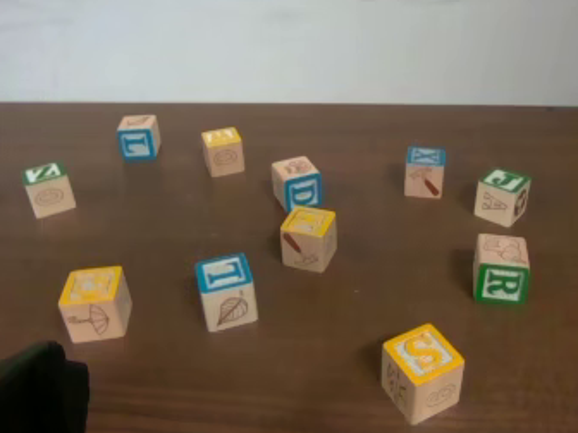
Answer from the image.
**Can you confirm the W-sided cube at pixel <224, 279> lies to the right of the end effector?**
No.

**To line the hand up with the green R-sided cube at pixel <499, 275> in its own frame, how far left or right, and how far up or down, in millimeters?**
92 mm to the right, then 126 mm down.

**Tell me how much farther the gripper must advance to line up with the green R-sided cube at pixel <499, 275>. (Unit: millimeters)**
209 mm.

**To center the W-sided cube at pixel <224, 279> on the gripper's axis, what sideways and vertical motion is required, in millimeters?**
70 mm to the left, then 118 mm down.

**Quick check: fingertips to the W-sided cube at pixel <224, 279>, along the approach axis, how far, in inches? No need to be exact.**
8 in.

